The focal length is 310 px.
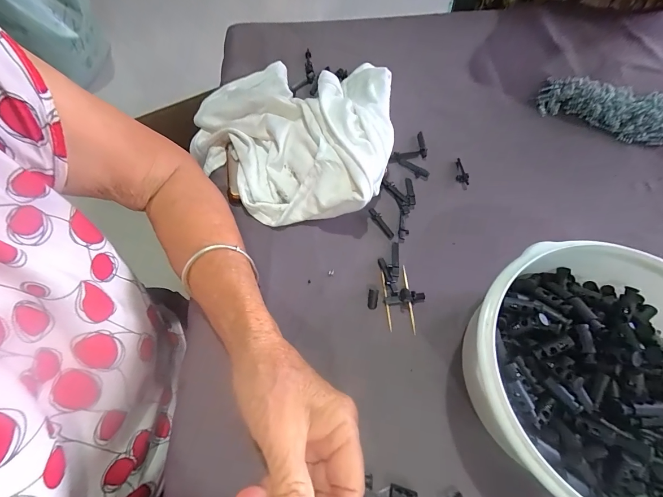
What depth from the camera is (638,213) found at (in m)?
0.294

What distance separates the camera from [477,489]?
22.1cm

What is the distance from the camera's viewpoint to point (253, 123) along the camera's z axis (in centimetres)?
33.1

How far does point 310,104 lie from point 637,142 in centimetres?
34.6

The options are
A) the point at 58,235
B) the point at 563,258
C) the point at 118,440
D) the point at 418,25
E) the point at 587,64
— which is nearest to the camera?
the point at 58,235

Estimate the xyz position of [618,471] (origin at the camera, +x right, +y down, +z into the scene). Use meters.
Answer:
(0.164, 0.128, 0.180)

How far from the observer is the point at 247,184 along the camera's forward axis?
1.027 feet

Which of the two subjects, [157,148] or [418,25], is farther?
[418,25]

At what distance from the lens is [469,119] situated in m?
0.366

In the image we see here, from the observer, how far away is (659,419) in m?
0.189

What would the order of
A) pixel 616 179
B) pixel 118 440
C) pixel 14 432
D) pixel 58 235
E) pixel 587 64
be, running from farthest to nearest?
pixel 587 64
pixel 616 179
pixel 118 440
pixel 58 235
pixel 14 432

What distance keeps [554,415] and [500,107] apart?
0.328 metres

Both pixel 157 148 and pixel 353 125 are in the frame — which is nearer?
pixel 157 148

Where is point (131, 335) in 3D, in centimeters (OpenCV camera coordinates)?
(-15.7, 6.8, 24.7)

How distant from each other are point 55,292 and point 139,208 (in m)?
0.101

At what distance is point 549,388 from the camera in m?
0.203

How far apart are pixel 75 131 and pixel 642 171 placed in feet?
1.605

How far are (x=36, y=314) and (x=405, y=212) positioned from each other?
0.958ft

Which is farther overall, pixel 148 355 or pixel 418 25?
pixel 418 25

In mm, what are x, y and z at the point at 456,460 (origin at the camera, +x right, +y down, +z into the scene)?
(90, 154, 228)

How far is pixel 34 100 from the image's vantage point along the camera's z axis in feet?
0.577

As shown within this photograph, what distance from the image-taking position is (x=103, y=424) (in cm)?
23.8

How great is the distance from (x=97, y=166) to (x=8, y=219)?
6.4 cm
